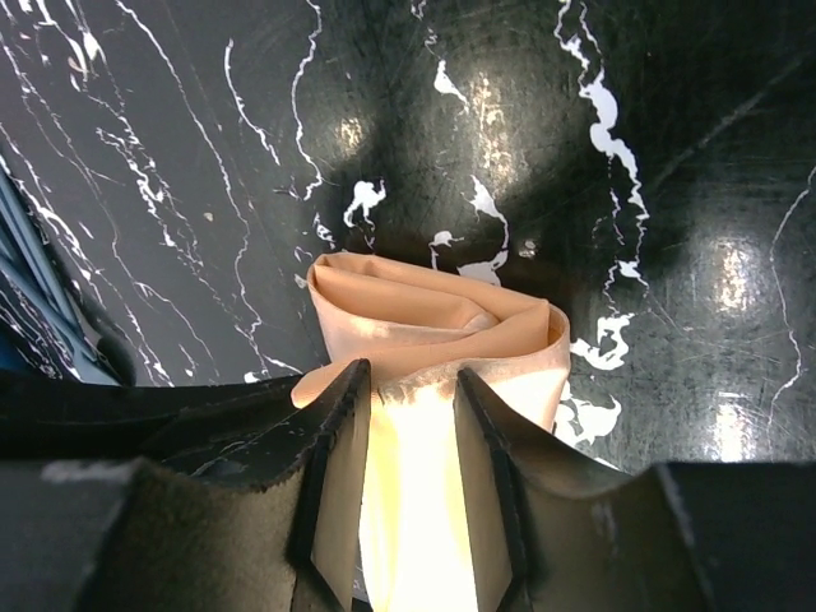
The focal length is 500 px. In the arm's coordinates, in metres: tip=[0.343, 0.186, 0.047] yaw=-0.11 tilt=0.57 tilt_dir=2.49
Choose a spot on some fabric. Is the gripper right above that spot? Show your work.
Fabric: pixel (423, 324)
Where the gripper would land: (407, 376)
Gap right in the picture ≈ -0.004 m
Gap up in the picture ≈ 0.007 m
Picture right, in the arm's axes = (cos(yaw), sin(yaw)) = (cos(-0.11), sin(-0.11)) = (0.994, -0.110)
Picture up, in the arm's axes = (-sin(yaw), cos(yaw)) = (0.110, 0.994)
Move = gap right * picture right + gap up * picture up = -0.004 * (0.994, -0.110) + 0.007 * (0.110, 0.994) = (-0.003, 0.007) m
New position = tip + move = (0.343, 0.186) + (-0.003, 0.007) = (0.340, 0.193) m
Length of the move = sqrt((-0.003)^2 + 0.007^2) = 0.008 m
Lined up (within 0.02 m)? 0.008 < 0.02, so yes
